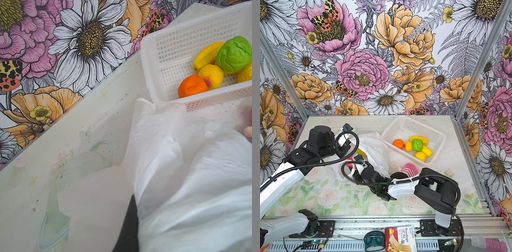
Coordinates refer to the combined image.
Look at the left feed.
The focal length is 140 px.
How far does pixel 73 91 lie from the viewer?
1.825 feet

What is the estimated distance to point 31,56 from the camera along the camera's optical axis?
42.4 cm

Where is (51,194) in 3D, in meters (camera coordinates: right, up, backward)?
(-0.202, -0.176, -0.431)

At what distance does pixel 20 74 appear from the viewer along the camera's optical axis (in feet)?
1.425

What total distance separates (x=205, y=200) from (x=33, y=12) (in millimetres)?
501

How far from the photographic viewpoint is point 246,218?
0.060 m

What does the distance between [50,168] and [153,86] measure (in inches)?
15.11

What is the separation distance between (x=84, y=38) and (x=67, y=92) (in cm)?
18.5

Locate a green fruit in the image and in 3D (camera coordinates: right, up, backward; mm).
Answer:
(233, 54), at (250, 155, -306)

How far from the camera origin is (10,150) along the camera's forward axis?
55.2 centimetres

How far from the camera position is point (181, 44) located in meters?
0.441

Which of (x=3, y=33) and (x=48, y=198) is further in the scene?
(x=48, y=198)

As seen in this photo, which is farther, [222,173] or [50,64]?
[50,64]

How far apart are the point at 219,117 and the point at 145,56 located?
256 millimetres

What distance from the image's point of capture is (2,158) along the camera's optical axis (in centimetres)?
55.3

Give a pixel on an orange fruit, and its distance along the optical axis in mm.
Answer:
(192, 86), 345 mm

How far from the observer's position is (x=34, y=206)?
43.2cm

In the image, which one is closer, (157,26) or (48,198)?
(48,198)

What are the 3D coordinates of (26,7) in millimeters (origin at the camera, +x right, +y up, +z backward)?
(-234, 267, -361)
